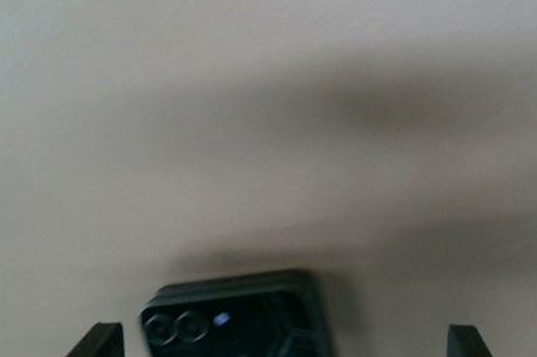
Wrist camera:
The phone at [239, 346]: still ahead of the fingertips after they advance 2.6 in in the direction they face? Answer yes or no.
no
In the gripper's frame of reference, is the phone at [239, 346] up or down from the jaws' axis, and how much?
down: 1.0 in
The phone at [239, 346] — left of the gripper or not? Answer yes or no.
yes
